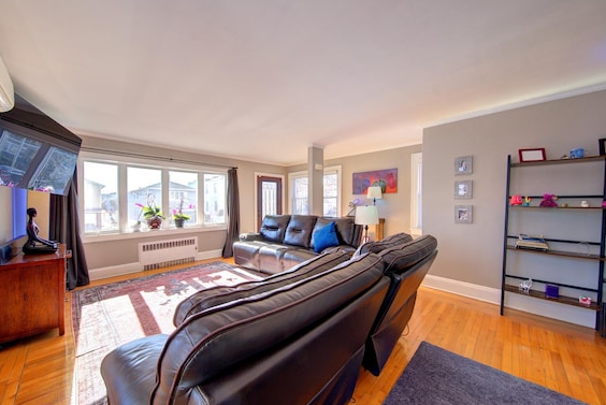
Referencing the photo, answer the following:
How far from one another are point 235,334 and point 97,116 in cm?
359

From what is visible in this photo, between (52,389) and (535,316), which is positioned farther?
(535,316)

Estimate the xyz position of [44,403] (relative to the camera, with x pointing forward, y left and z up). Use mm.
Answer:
(1339, 1564, -1217)

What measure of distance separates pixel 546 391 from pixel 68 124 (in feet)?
18.0

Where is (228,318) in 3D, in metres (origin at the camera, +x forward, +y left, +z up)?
(0.60, 0.19, -0.30)

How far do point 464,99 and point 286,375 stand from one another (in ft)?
10.00

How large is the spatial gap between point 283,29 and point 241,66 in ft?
1.68

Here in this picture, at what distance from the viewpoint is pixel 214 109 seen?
2695 millimetres

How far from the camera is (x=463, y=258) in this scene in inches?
121

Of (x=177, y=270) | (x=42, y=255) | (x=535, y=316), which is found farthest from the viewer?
(x=177, y=270)

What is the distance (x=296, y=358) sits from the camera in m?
0.67

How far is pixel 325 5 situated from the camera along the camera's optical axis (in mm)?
1345

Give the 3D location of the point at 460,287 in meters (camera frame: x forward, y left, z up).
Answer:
(3.07, -2.00, -1.09)

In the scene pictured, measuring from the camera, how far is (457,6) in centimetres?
139

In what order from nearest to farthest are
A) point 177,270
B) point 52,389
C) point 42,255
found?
point 52,389 < point 42,255 < point 177,270

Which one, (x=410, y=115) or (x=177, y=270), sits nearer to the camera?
(x=410, y=115)

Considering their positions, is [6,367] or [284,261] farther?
[284,261]

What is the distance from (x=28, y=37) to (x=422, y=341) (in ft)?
12.0

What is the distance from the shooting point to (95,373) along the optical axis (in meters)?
1.59

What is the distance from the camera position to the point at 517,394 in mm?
1501

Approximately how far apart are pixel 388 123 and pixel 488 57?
55.1 inches

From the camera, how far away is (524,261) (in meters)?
2.69

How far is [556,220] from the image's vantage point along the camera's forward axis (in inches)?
100
